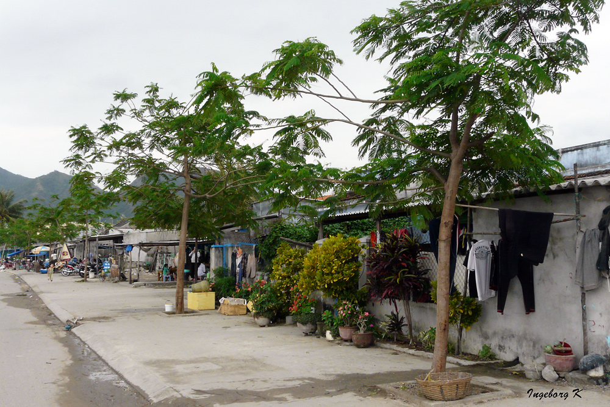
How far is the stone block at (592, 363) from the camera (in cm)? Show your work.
Opposite edges: (579, 368), (605, 358)
Real span ≈ 36.9 cm
Span in the image = sqrt((605 - 579)^2 + (368 - 358)^2) = 28 px
Focal length ≈ 500 px
Distance from the camera = focal length * real span / span in the image = 500 * 36.9 / 28 = 658.9 cm
